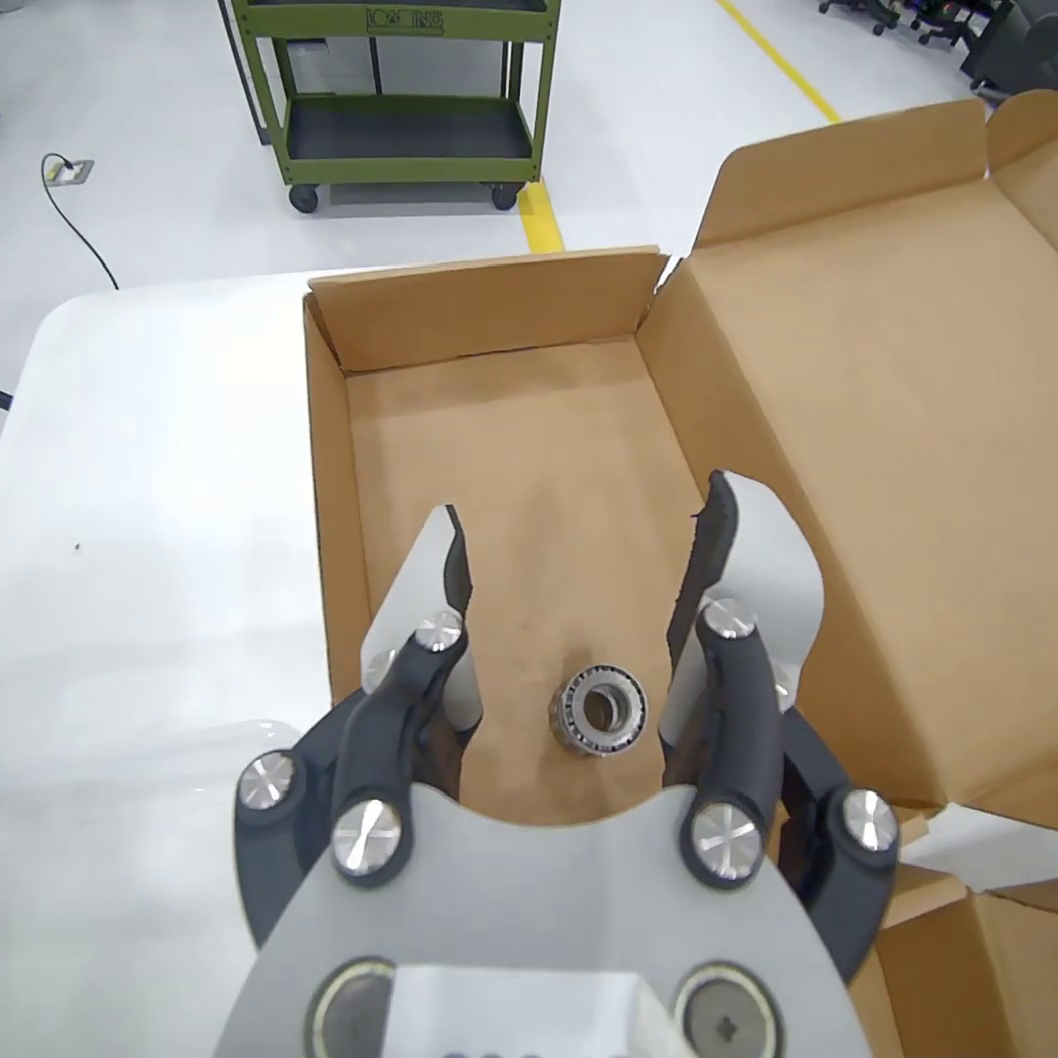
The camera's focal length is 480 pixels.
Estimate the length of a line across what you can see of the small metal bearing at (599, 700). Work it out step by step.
True span ~ 3.7 cm
Edges: (599, 665), (599, 757)
Span in the image = 757 - 665 = 92 px
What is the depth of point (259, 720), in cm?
22.0
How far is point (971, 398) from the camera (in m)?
0.22
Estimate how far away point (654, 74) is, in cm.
161.5
